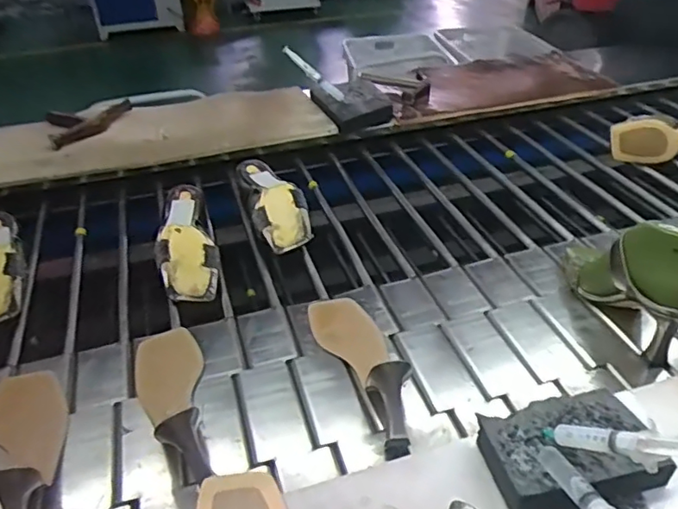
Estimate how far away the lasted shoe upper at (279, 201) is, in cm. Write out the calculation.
Edges: (255, 159), (287, 252)
Actual size ~ 15.2 cm
Apparent size = sqrt((287 - 255)**2 + (252 - 159)**2) = 98 px
Focal length ~ 590 px
Depth = focal length * actual size / apparent size = 590 * 15.2 / 98 = 91.5 cm
